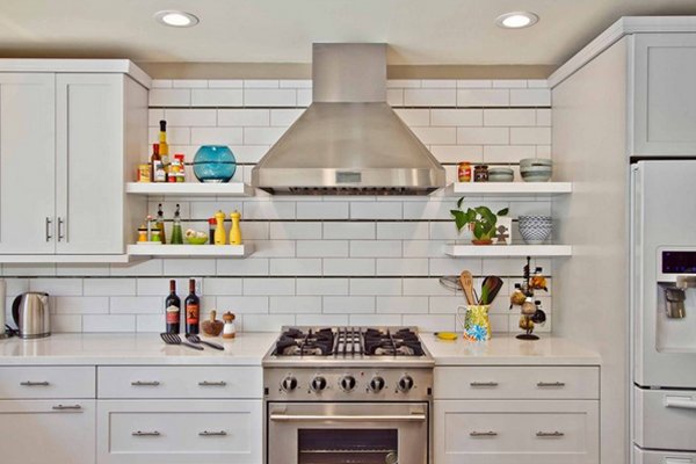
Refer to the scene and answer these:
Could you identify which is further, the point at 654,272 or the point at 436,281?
the point at 436,281

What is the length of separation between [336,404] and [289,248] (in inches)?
38.8

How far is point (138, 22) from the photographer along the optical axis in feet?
8.29

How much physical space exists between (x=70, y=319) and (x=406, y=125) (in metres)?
2.10

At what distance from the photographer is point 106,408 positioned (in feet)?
8.20

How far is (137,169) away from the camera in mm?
2934

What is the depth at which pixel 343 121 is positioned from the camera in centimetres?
270

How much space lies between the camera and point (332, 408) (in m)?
2.45

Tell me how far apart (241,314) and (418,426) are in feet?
3.91

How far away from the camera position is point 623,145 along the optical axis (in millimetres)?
2268

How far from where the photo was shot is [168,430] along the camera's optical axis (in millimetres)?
2512

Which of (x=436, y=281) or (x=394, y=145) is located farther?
(x=436, y=281)

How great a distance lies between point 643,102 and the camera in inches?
88.0

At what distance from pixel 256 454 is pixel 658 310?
5.84 ft

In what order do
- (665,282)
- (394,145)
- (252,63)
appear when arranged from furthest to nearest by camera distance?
(252,63), (394,145), (665,282)

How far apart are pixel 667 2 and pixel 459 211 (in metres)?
1.28

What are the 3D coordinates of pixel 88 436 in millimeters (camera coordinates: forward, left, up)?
(2502, 1148, -907)

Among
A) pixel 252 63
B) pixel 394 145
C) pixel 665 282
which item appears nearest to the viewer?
pixel 665 282

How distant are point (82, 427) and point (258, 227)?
1.28 m

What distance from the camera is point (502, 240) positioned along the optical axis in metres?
2.94

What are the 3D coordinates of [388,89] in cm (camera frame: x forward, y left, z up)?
(313, -22, 79)

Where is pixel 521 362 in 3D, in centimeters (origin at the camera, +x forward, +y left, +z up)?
(250, -77, -58)
